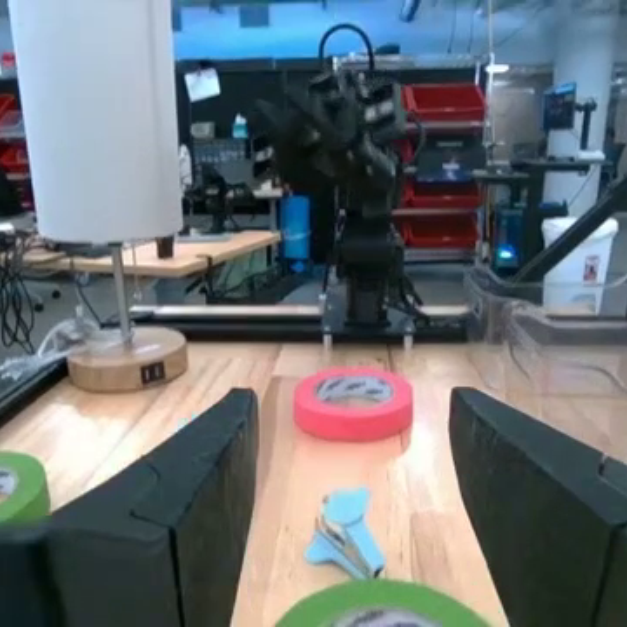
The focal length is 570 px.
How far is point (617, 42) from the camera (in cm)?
471.0
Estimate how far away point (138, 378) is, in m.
0.636
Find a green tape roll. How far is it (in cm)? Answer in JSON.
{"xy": [7, 472], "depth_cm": 43.2}
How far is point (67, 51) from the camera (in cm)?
52.9
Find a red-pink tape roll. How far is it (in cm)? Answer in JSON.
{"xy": [340, 424], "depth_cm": 51.1}
